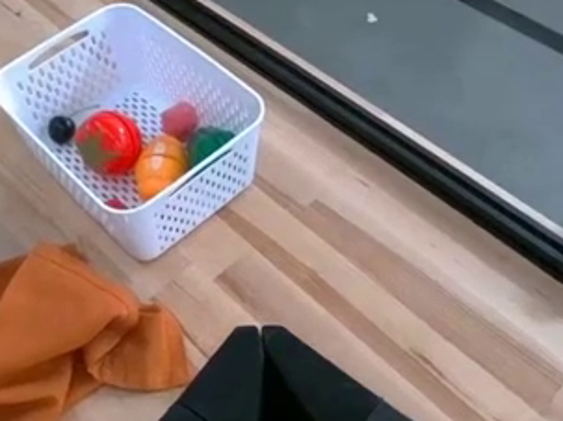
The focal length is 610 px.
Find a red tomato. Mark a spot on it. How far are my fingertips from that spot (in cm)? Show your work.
Where the fingertips would meet: pixel (269, 350), depth ≈ 10.9 cm
Red tomato: pixel (108, 138), depth ≈ 49.3 cm
Ahead = object depth - fingertip depth = 49.3 - 10.9 = 38.4 cm
Right of the fingertips ≈ -9.4 cm
Down from the fingertips ≈ -10.7 cm
Distance = sqrt(ahead^2 + right^2 + down^2) = sqrt(38.4^2 + (-9.4)^2 + (-10.7)^2) = 41.0 cm
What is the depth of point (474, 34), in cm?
181.9
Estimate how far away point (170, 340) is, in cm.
43.6
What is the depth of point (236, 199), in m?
0.51
